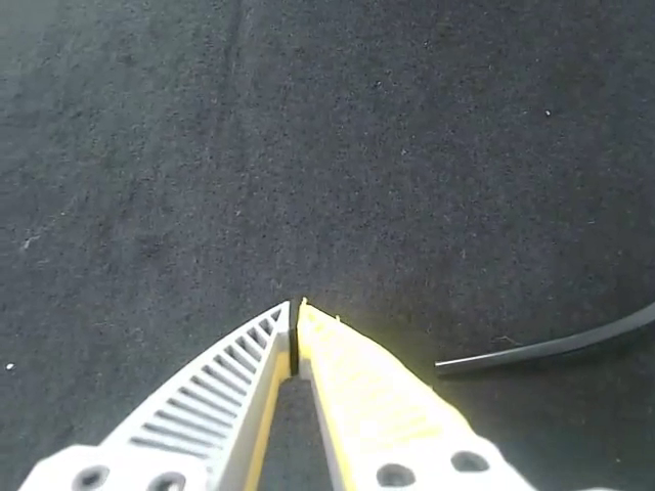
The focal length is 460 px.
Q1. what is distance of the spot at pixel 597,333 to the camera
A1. 15.9 cm.

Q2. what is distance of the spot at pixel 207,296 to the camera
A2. 18.0 cm.

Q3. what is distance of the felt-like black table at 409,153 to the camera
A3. 19.3 cm.

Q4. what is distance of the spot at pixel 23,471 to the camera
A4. 16.4 cm.

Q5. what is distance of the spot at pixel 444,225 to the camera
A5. 17.9 cm.

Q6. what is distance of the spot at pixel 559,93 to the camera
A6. 19.5 cm.

